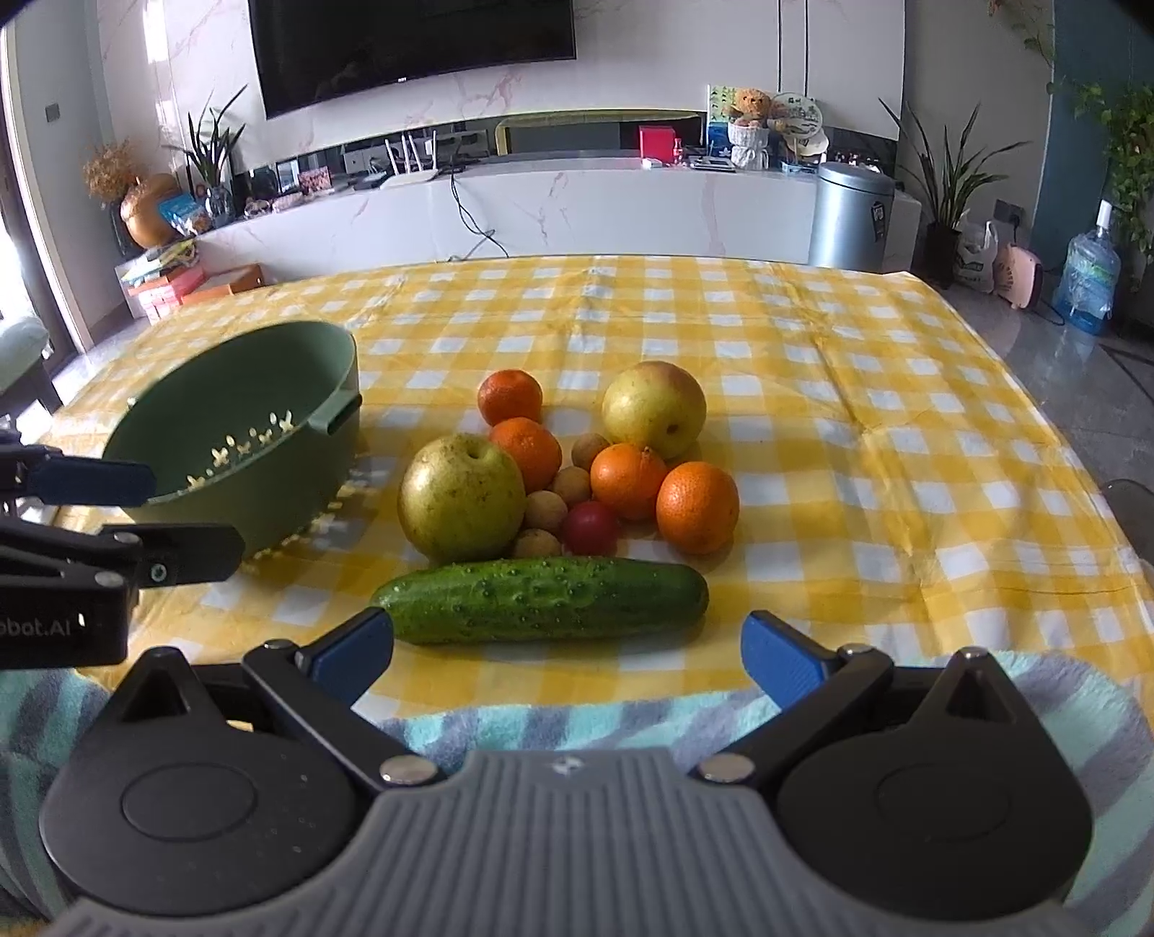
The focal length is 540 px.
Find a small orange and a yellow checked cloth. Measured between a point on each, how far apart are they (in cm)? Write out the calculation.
Small orange: pixel (699, 505), depth ≈ 25.9 cm
Yellow checked cloth: pixel (919, 512), depth ≈ 28.8 cm
Difference in the image plane ≈ 15.7 cm
Depth difference = 28.8 - 25.9 = 2.9 cm
Total distance = √(difference in the image plane² + depth difference²) = √(15.7² + 2.9²) = 16.0 cm
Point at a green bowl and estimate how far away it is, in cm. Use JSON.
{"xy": [298, 369], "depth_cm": 37.6}
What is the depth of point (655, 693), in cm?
22.5
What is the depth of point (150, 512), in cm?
22.6
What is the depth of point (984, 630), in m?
0.216
